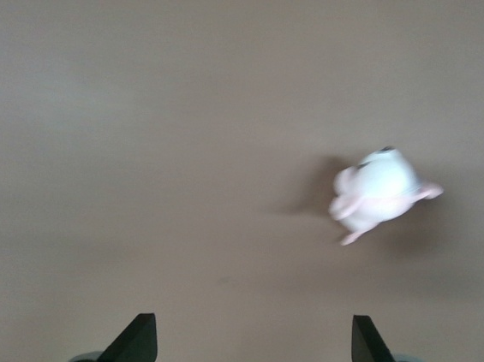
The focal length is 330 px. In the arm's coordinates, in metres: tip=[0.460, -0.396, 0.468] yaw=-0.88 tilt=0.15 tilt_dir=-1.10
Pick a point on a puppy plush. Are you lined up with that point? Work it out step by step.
Puppy plush: at (379, 189)
Going straight down, the gripper lands at: (234, 212)
Error right in the picture ≈ 0.211 m
Error up in the picture ≈ 0.048 m
Picture right, in the arm's axes = (cos(yaw), sin(yaw)) = (cos(-0.88), sin(-0.88)) = (0.637, -0.771)
Picture up, in the arm's axes = (-sin(yaw), cos(yaw)) = (0.771, 0.637)
Move = error right * picture right + error up * picture up = 0.211 * (0.637, -0.771) + 0.048 * (0.771, 0.637) = (0.171, -0.132) m
New position = tip + move = (0.460, -0.396) + (0.171, -0.132) = (0.631, -0.528) m
Length of the move = sqrt(0.171^2 + (-0.132)^2) = 0.216 m
Lined up (within 0.02 m)? 0.216 >= 0.02, so no
